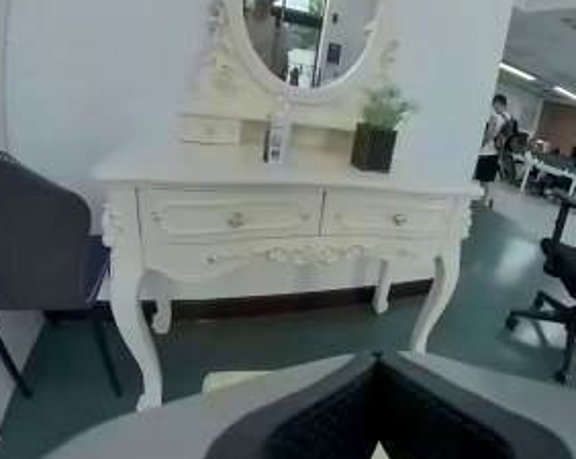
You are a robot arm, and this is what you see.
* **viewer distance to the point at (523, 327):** 1.281 m
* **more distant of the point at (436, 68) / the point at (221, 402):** the point at (436, 68)
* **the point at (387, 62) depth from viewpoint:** 0.952 m
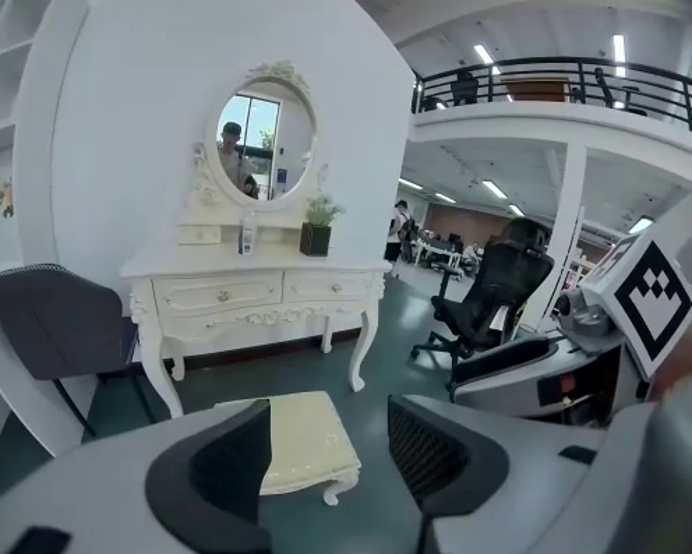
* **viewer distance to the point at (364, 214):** 1.288 m
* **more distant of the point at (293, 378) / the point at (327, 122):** the point at (293, 378)
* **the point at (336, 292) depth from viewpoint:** 0.821 m
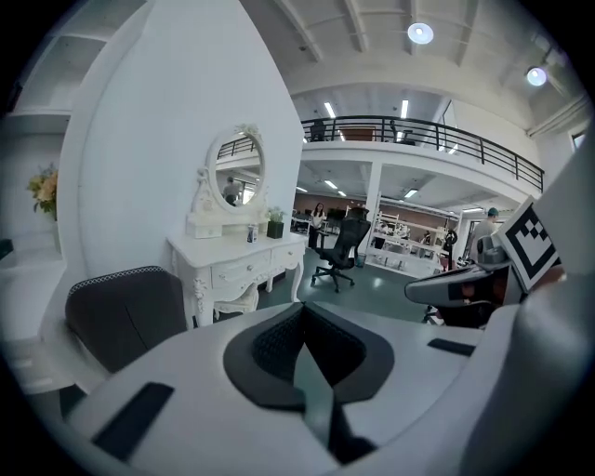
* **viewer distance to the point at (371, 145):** 2.719 m
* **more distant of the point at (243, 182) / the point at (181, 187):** the point at (243, 182)
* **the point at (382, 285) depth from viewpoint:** 2.252 m
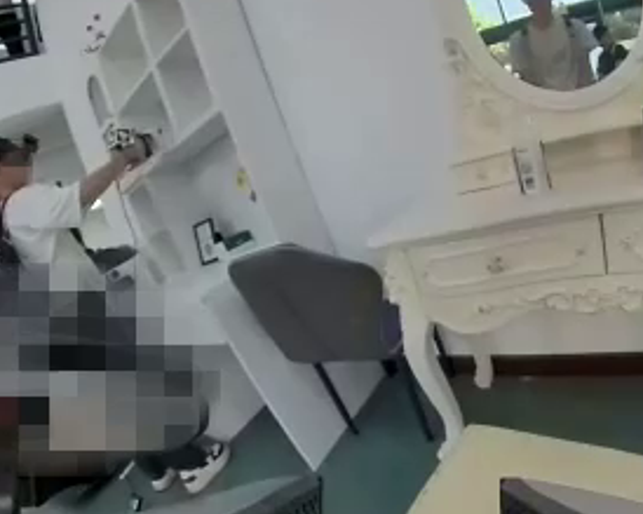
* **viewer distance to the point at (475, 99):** 0.872 m
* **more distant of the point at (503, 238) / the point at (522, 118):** the point at (522, 118)
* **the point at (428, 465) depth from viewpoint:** 0.970 m
